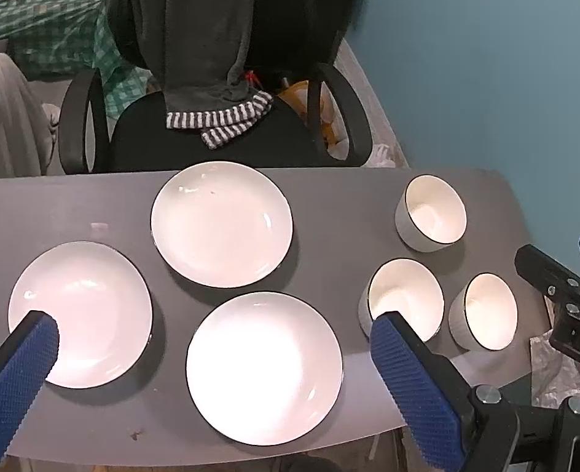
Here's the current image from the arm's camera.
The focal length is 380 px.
The range from the camera to pixel [516, 366] is 51 centimeters.
The estimated distance from pixel [354, 428] to pixel [293, 303] is 18 centimeters.
From where the picture was taken, pixel [293, 303] is about 43 centimeters away.
Relative to the camera, pixel [467, 333] sits at a depth of 45 centimeters.
From the viewpoint of this photo, pixel [354, 428] is 42 centimeters away.
Seen from the camera, pixel [356, 408] lies at a depth of 43 centimeters.
Along the camera's viewing axis, pixel [399, 132] is 99 centimeters out.
The z-distance from the camera to pixel [356, 357] is 46 centimeters.
